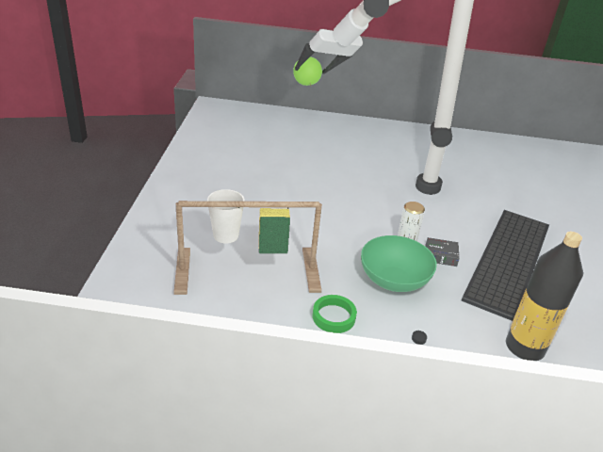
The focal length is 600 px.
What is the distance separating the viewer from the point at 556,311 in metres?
1.22

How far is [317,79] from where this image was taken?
5.409 ft

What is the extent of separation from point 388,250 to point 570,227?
1.906 ft

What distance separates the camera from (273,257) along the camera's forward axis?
1520 mm

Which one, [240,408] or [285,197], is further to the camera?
[285,197]

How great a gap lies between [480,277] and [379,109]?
880mm

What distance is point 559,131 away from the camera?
2.13 metres

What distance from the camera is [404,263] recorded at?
1.53 meters

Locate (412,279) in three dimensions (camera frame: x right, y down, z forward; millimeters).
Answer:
(272, 131, 1486)

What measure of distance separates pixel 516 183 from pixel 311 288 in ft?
2.80

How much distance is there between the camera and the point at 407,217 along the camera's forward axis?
59.36 inches

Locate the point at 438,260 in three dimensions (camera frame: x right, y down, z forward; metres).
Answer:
(0.350, 0.088, 1.542)

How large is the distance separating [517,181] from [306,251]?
795mm

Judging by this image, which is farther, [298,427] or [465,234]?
[465,234]

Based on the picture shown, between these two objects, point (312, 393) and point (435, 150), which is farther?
point (435, 150)

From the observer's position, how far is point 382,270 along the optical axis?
4.939 feet

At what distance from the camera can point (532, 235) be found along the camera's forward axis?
5.410 ft

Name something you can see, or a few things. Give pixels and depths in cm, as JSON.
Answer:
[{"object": "sponge", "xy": [273, 231], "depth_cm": 135.7}, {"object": "bottle", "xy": [545, 299], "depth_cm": 120.7}, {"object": "cup", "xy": [225, 218], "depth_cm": 135.7}, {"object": "bowl", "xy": [398, 263], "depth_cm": 152.9}]
